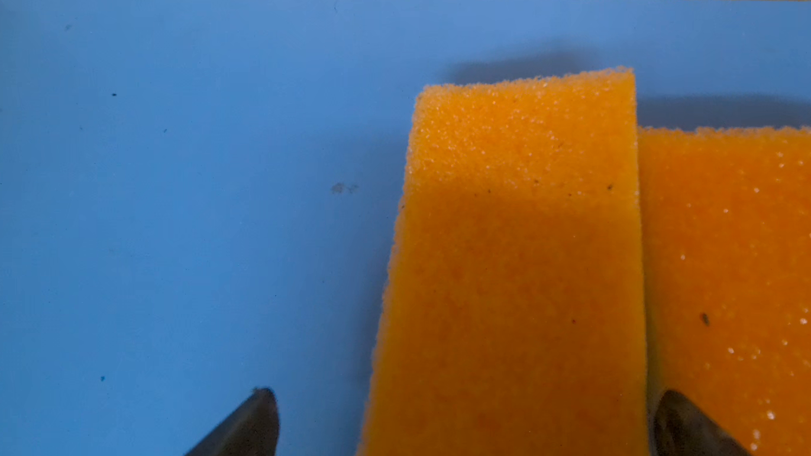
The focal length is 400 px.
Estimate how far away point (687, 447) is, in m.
0.081
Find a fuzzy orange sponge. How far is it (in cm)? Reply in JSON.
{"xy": [505, 439], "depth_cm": 9.2}
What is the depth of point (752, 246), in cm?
11.1
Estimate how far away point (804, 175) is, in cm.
11.8
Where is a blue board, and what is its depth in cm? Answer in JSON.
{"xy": [158, 143], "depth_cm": 16.2}
